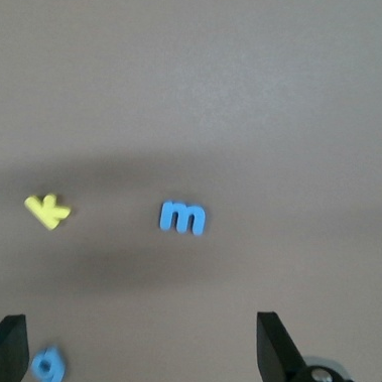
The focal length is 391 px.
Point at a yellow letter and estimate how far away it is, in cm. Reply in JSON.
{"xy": [47, 209], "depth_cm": 32.4}
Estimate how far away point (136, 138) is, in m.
0.32
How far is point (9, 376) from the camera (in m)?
0.13
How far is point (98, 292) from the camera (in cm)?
34.1
